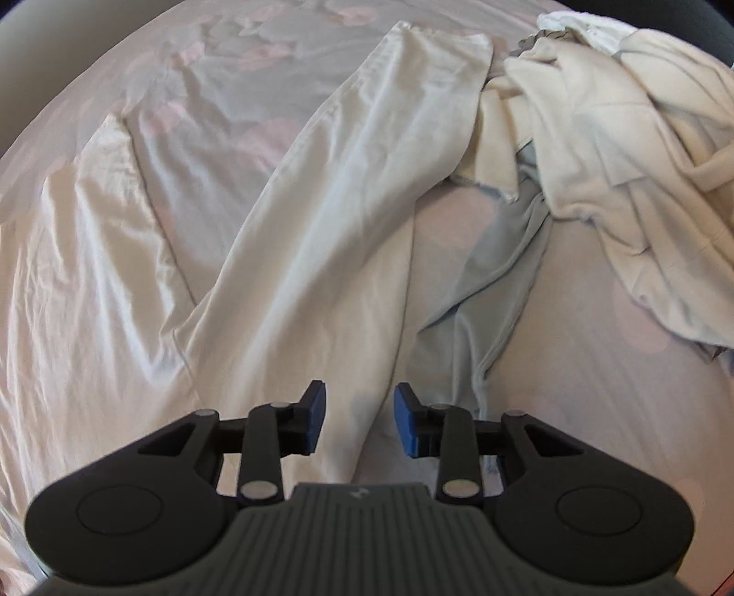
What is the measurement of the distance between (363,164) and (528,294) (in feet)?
0.561

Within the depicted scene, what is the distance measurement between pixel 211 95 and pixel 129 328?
0.293 m

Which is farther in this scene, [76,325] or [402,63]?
[402,63]

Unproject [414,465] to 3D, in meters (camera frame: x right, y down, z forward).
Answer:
(0.034, 0.097, 0.206)

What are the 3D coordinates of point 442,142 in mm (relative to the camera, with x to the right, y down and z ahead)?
(69, -142, 258)

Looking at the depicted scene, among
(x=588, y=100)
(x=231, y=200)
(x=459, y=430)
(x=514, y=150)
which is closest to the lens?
(x=459, y=430)

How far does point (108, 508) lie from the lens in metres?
0.042

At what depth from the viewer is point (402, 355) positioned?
230mm

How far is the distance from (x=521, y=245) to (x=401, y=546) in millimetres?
237

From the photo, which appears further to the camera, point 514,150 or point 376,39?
point 376,39

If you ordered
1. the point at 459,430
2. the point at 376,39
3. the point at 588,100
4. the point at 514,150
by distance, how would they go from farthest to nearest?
the point at 376,39 > the point at 514,150 > the point at 588,100 > the point at 459,430

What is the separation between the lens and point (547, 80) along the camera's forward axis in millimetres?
210

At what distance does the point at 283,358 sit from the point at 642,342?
0.913 ft

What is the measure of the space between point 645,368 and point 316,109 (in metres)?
0.379

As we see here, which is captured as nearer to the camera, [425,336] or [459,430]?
[459,430]

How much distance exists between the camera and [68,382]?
0.816 ft

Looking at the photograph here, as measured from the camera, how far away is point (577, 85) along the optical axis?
183 millimetres

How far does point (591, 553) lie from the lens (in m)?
0.035

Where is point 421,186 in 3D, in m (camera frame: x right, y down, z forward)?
(0.049, -0.102, 0.261)

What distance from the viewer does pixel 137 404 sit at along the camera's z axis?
234 millimetres

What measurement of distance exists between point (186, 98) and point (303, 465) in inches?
17.38

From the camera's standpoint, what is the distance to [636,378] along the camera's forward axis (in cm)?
19.9

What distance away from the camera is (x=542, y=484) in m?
0.055
